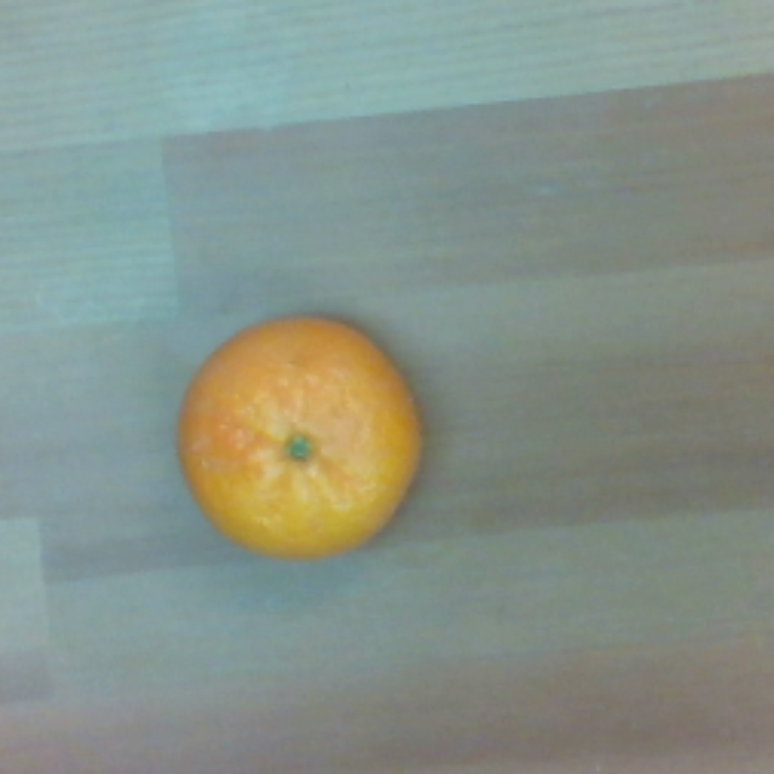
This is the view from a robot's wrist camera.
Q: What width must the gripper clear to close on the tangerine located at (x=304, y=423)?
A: ~5.4 cm
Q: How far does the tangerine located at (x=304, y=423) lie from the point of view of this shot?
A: ~40.6 cm
